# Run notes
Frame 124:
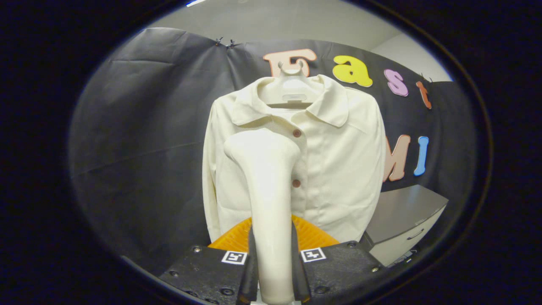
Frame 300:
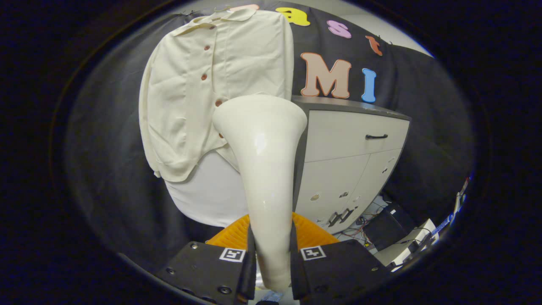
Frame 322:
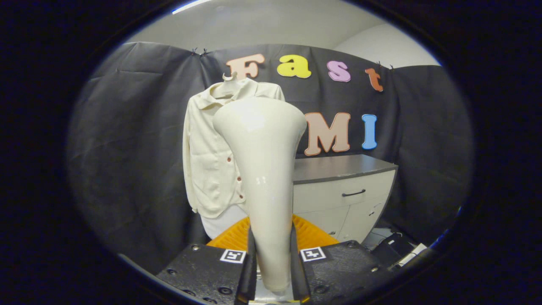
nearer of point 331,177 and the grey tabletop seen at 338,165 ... Point 331,177.
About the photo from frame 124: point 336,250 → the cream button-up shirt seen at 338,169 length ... 7.7in.
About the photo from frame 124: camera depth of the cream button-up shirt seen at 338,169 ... 9.2in.
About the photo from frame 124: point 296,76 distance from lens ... 9.9in.
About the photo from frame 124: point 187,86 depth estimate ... 15.8in.
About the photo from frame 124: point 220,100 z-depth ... 11.7in.
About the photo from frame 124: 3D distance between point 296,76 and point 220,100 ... 7.6in.
